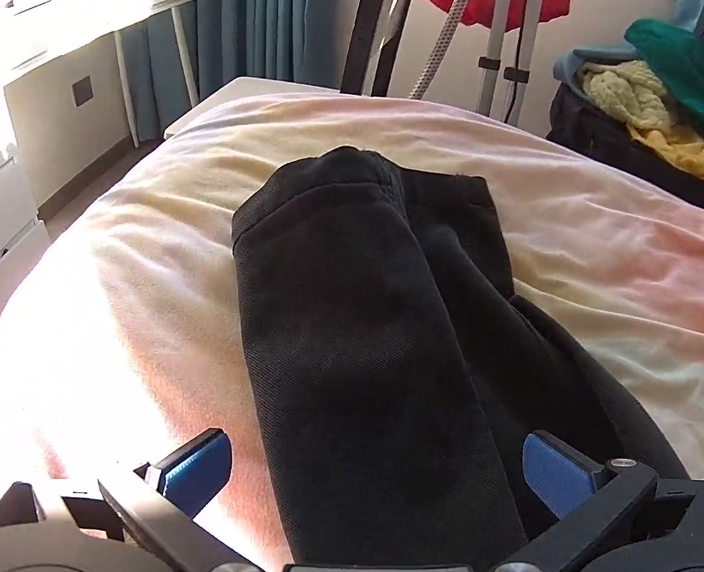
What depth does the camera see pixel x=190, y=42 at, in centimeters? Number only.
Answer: 147.9
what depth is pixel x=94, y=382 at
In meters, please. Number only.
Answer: 0.231
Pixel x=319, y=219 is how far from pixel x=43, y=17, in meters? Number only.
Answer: 1.038
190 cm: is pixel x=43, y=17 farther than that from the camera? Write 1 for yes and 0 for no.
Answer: 0
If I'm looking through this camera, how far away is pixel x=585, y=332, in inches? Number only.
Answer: 11.2
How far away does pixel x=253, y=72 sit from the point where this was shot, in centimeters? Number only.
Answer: 155.6
